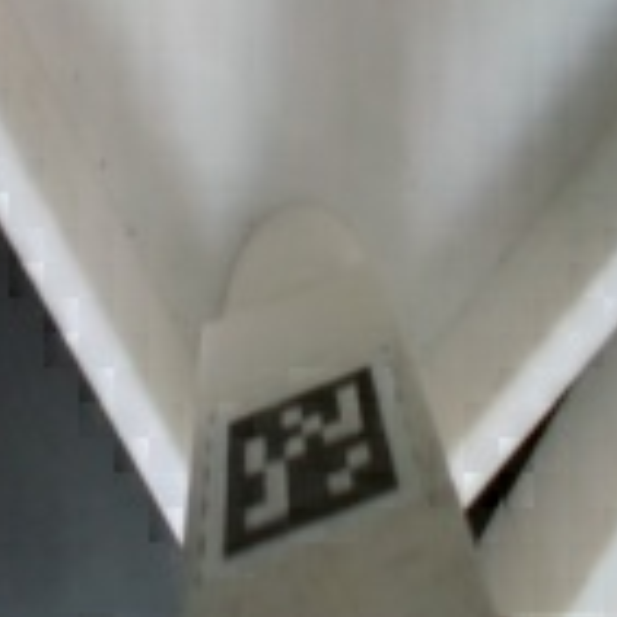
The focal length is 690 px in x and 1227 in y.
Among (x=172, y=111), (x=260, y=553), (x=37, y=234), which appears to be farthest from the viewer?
(x=172, y=111)

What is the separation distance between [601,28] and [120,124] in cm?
9.5

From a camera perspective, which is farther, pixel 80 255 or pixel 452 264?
pixel 452 264

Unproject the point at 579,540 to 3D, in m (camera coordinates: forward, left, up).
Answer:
(0.135, -0.052, -0.025)

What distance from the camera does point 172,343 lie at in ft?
0.464

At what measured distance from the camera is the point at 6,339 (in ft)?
0.475

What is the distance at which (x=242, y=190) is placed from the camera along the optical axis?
0.460ft

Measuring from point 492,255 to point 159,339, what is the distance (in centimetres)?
6.9

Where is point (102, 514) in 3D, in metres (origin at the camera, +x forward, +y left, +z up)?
(0.154, 0.046, -0.026)

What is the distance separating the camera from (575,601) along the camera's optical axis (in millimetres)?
131

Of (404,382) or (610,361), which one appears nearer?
(404,382)

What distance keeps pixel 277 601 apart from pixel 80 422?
86 mm

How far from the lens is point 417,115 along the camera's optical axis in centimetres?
14.0

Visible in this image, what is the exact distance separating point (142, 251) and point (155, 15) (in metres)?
0.027

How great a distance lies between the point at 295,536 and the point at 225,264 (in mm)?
66

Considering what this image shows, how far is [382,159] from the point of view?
14.1 cm

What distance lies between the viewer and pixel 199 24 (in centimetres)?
13.4

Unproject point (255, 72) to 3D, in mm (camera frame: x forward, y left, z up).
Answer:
(136, 10, 26)

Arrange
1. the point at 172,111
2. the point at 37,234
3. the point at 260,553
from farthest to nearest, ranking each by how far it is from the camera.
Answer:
the point at 172,111 → the point at 37,234 → the point at 260,553

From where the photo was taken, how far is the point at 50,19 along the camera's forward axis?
0.132 m

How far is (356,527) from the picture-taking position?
3.22 inches
